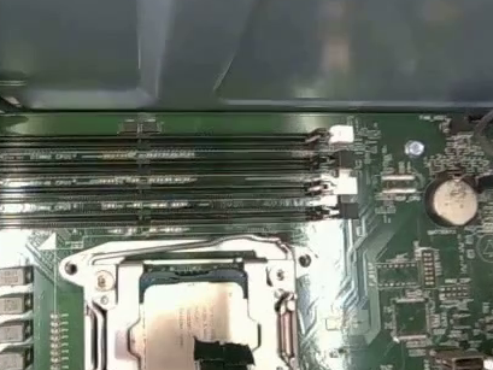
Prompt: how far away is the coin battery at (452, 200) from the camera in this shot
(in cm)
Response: 20.4 cm from the camera.

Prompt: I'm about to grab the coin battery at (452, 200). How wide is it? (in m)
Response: 0.023 m or so.

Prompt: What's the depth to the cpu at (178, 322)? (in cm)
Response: 18.4 cm.

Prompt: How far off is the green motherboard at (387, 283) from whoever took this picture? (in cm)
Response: It's about 20.3 cm away.

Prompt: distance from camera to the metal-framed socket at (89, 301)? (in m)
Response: The metal-framed socket at (89, 301) sits about 0.185 m away.

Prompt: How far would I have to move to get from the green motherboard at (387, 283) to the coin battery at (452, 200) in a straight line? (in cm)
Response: Somewhere around 4.6 cm.

